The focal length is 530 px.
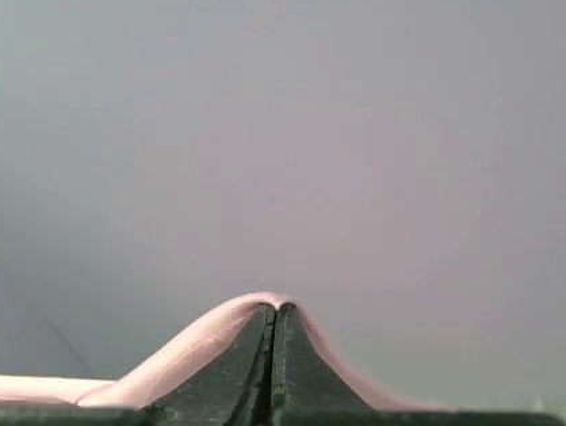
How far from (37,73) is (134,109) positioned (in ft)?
0.408

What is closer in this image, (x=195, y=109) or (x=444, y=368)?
(x=195, y=109)

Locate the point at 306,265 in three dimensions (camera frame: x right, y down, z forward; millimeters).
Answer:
(31, 69, 692)

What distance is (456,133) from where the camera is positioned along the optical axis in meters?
0.523

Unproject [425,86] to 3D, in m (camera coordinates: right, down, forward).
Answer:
(0.134, -0.118, 0.504)

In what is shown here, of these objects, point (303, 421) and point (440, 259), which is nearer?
point (303, 421)

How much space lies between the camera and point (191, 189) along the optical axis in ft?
2.218

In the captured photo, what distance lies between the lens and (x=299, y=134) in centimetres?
57.9

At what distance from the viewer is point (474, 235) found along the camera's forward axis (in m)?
0.586

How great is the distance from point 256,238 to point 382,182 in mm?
191

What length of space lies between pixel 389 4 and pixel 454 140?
0.145m

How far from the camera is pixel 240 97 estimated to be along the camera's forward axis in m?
0.573

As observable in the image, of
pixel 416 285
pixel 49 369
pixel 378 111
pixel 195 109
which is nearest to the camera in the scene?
pixel 378 111

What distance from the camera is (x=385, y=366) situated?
2.512 ft

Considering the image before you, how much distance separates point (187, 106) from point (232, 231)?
0.176m

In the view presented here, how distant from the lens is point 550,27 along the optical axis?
0.441 m

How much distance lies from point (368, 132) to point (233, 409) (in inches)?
19.58

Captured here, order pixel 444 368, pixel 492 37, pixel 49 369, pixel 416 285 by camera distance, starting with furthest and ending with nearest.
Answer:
pixel 49 369
pixel 444 368
pixel 416 285
pixel 492 37

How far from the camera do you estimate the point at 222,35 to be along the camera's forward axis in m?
0.538

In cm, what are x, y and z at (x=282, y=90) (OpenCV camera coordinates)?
(0.0, -12.4, 55.3)

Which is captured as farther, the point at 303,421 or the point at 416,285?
the point at 416,285

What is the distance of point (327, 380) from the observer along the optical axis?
89 mm

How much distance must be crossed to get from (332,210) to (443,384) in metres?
0.329
